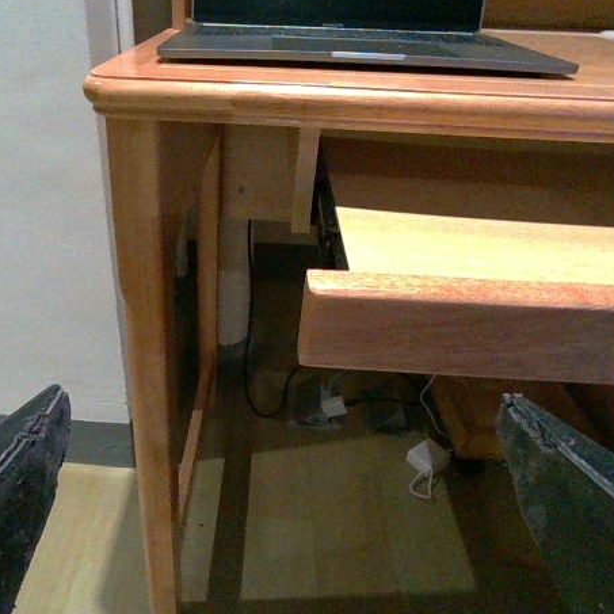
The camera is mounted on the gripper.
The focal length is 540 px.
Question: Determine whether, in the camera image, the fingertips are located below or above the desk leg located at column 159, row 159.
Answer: Below

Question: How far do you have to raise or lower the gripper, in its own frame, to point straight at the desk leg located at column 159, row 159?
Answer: Down: 3.5 cm

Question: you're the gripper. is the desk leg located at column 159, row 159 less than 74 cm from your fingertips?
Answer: Yes

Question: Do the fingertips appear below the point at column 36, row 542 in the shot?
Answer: No

